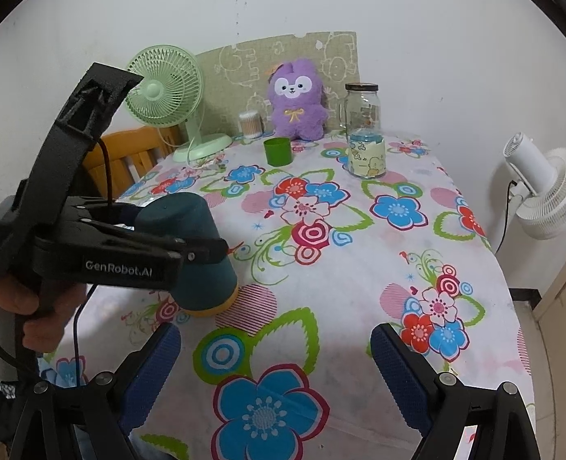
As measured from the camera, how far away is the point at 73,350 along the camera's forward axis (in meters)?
0.189

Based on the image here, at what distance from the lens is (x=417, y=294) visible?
0.676 ft

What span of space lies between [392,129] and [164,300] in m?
0.656

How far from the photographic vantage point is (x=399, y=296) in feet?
0.679

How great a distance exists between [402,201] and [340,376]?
25.9 centimetres

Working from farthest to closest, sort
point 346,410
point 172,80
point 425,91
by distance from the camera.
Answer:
point 425,91 → point 172,80 → point 346,410

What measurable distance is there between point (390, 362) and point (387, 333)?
0.049ft

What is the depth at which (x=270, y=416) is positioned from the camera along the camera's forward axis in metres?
0.140

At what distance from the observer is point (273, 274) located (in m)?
0.252

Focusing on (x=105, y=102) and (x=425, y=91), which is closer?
(x=105, y=102)

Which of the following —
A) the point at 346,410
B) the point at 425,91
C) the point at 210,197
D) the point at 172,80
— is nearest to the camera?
the point at 346,410

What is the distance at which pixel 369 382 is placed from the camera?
0.151m

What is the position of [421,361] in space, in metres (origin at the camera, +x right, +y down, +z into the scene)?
(0.053, 0.048, 0.075)

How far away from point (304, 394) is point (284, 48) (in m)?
0.706

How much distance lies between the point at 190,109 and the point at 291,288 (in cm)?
49.6

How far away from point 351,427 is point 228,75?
0.770 metres

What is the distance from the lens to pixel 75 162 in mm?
85

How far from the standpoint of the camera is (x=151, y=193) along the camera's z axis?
0.480m

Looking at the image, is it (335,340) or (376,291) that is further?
(376,291)

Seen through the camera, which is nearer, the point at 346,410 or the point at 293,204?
the point at 346,410

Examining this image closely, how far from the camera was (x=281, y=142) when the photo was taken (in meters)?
0.481

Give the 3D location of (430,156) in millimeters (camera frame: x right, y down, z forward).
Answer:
(316, -166, 460)

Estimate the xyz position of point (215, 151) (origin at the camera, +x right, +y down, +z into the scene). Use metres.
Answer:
(-0.173, -0.205, 0.614)
